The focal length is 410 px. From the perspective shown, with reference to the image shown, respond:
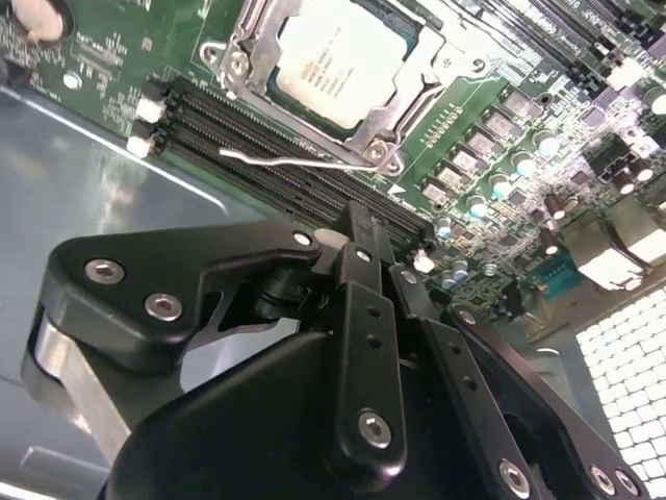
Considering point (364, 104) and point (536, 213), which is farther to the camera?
point (536, 213)

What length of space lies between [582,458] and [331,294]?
6.3 centimetres

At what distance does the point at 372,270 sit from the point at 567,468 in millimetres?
62

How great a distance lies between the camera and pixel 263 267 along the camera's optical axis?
9.9 cm

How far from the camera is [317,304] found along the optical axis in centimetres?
11.1

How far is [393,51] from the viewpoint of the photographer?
0.158 metres

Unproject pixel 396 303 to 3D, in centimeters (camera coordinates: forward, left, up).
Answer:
(11.2, -1.8, -1.5)

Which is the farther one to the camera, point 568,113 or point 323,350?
point 568,113

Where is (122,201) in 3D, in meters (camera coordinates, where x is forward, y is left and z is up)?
(0.186, 0.095, 0.021)

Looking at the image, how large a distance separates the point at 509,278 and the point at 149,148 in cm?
20.3

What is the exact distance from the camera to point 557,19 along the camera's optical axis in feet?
0.487

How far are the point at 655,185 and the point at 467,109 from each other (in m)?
0.093

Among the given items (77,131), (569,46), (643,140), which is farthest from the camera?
(77,131)

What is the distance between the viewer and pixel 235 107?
188mm

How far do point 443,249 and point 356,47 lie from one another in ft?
0.343

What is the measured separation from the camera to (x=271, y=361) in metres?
0.076

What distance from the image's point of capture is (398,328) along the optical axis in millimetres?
107

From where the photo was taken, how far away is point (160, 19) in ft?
0.550

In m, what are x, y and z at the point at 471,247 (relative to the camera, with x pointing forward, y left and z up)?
(0.225, -0.077, 0.000)

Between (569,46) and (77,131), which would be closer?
(569,46)

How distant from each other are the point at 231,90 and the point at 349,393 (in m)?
0.155

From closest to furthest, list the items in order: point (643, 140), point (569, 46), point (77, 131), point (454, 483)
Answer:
point (454, 483)
point (569, 46)
point (643, 140)
point (77, 131)

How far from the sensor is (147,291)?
0.071m
